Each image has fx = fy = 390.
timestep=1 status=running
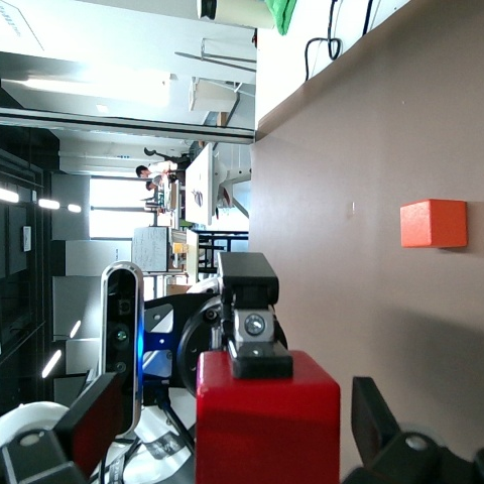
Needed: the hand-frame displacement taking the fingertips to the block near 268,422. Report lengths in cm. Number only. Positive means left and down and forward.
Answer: [-1.2, 0.9, -1.2]
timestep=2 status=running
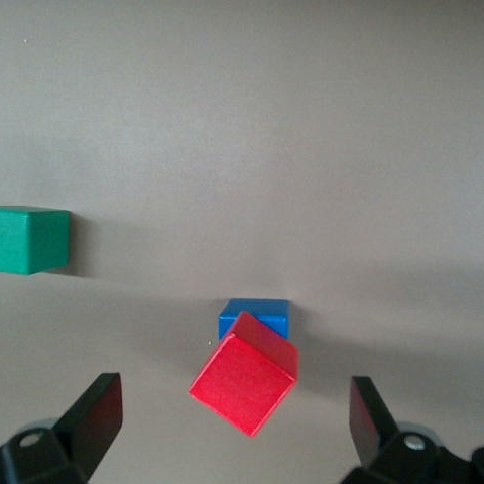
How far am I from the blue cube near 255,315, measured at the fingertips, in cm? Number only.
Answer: 12.1
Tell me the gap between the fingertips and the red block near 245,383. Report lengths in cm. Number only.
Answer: 7.4
